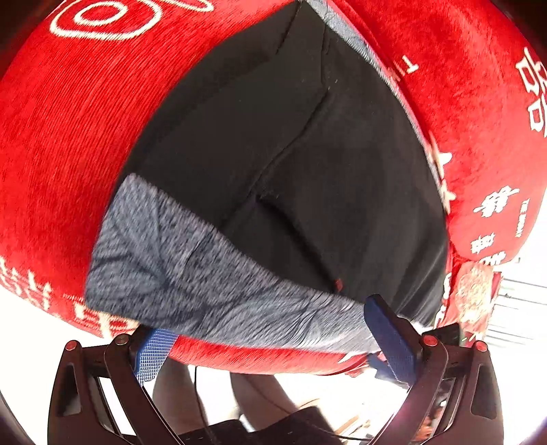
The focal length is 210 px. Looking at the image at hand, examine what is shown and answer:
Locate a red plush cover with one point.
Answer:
(68, 137)

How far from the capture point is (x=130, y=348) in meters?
0.055
